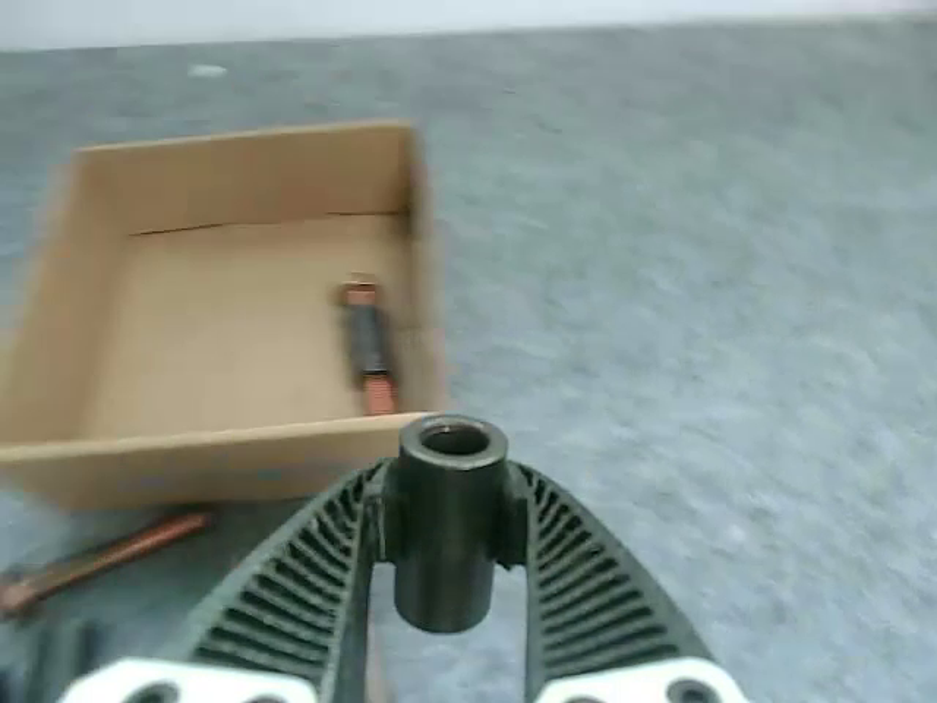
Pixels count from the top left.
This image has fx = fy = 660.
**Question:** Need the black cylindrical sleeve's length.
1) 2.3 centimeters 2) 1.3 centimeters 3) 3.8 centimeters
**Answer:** 3)

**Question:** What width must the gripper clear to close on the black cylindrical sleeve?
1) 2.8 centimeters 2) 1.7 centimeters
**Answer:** 2)

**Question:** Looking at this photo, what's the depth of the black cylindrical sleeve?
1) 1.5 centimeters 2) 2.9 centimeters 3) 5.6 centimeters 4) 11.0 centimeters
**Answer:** 4)

